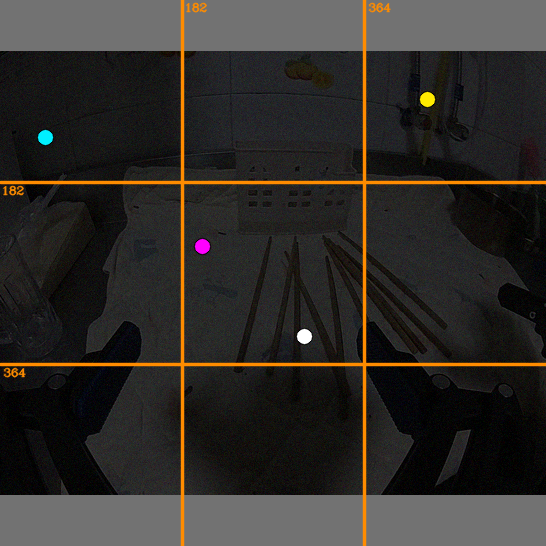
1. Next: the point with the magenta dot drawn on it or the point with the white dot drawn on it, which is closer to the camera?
point with the white dot drawn on it
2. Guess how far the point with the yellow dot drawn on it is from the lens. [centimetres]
44.9
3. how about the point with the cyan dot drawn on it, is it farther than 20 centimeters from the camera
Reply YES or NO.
YES.
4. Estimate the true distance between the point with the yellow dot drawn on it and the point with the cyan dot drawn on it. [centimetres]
85.0
